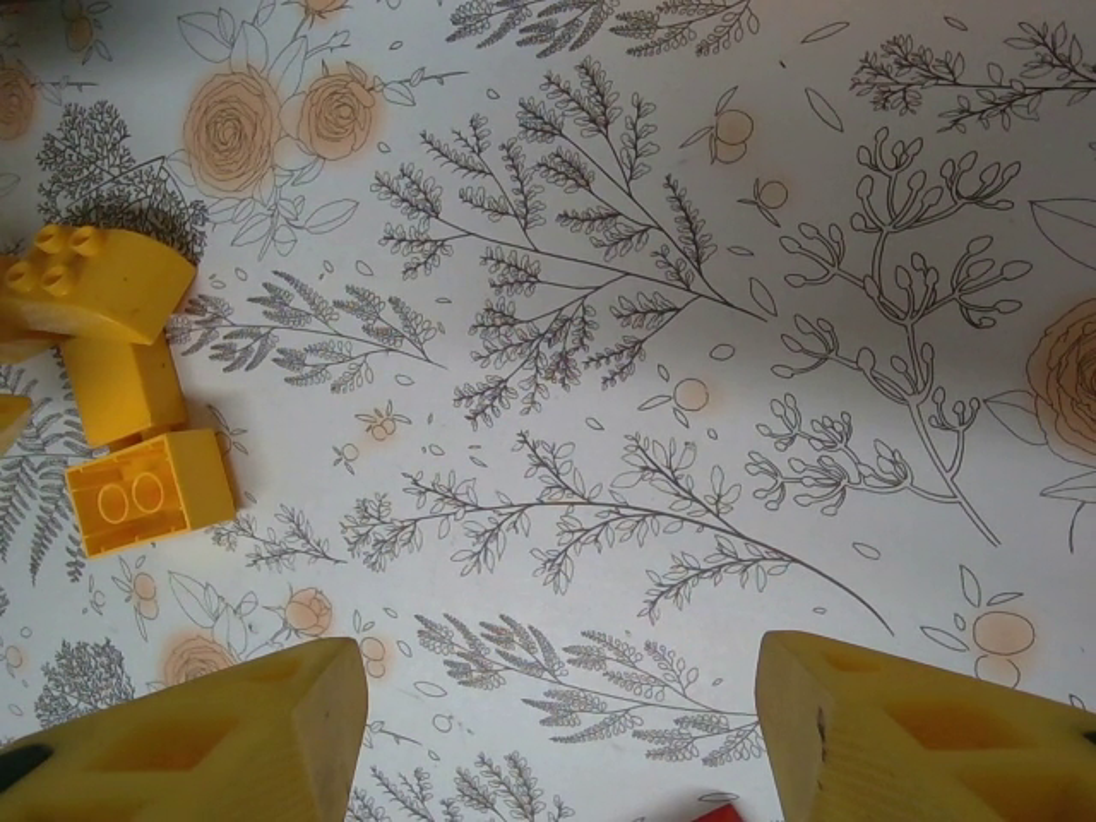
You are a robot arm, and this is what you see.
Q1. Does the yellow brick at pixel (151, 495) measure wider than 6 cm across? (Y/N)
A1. N

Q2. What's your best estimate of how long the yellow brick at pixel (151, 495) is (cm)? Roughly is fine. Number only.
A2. 5

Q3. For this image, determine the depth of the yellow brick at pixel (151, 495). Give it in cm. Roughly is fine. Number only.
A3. 21

